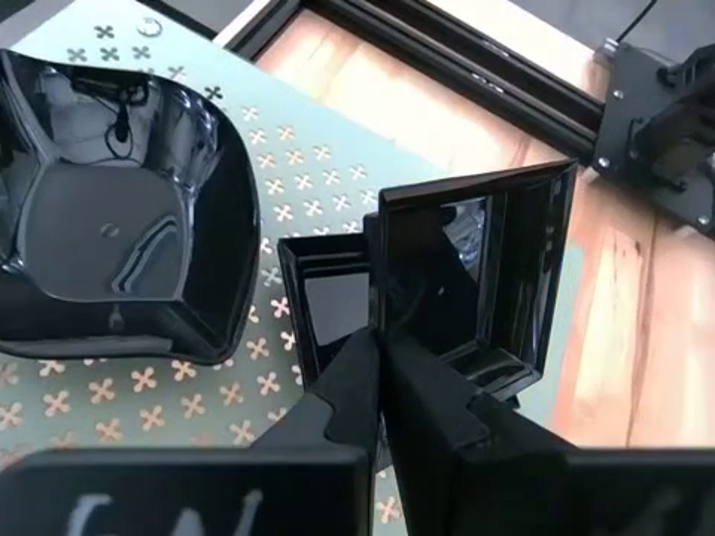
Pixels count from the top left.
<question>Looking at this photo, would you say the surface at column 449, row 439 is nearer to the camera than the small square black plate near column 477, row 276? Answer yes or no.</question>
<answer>yes</answer>
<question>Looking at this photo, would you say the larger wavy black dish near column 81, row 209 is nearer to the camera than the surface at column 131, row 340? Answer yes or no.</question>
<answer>no</answer>
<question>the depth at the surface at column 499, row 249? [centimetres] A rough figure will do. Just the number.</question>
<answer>13</answer>
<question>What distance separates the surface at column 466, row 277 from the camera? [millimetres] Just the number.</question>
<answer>131</answer>
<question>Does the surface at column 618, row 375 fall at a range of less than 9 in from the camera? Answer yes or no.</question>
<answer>no</answer>
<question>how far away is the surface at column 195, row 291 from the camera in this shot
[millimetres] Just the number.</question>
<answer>136</answer>
